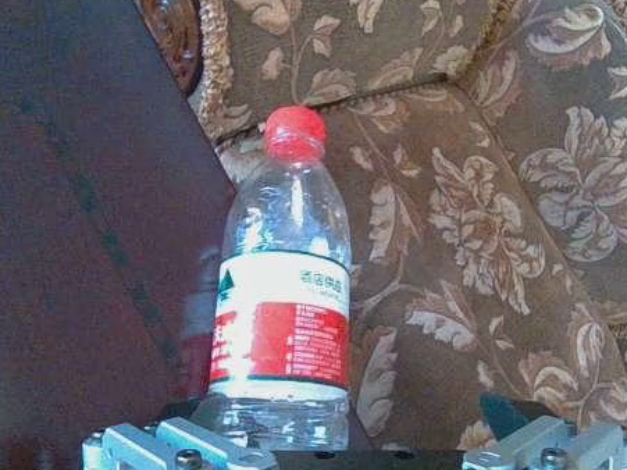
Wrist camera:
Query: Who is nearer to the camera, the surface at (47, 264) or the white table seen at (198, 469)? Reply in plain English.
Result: I can't find the white table in this picture.
Query: Do you have the floral sofa in sight?
Result: Yes
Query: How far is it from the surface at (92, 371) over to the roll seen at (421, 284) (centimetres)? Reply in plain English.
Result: No roll in view, so I can't say.
Query: Next, the distance between the surface at (266, 244) and the surface at (440, 61). Use centimetres. Reply in plain English.
Result: I'd say 87.6 cm.
Query: Depth estimate for the table seen at (4, 285), please. Use centimetres. Reply in plain English.
Result: About 24.0 cm.
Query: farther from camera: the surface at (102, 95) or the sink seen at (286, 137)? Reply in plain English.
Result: I'd need a view that shows the sink, and this one doesn't.
